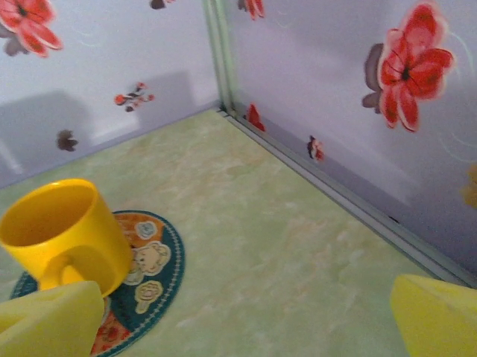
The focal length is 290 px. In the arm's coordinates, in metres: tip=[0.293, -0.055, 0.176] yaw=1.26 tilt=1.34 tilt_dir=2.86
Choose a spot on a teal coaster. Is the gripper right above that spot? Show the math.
Teal coaster: pixel (153, 271)
Going straight down, the gripper lands: below the picture
Offset right in the picture: about -0.116 m
Offset up in the picture: about 0.126 m
Picture right, in the arm's axes = (cos(yaw), sin(yaw)) = (cos(1.26), sin(1.26)) = (0.306, 0.952)
Picture up, in the arm's axes = (-sin(yaw), cos(yaw)) = (-0.952, 0.306)
Move = offset right * picture right + offset up * picture up = -0.116 * (0.306, 0.952) + 0.126 * (-0.952, 0.306) = (-0.155, -0.072) m
Target = tip + move = (0.293, -0.055) + (-0.155, -0.072) = (0.138, -0.127) m
Length of the move = sqrt((-0.155)^2 + (-0.072)^2) = 0.171 m
Lined up (within 0.02 m)? 0.171 >= 0.02, so no
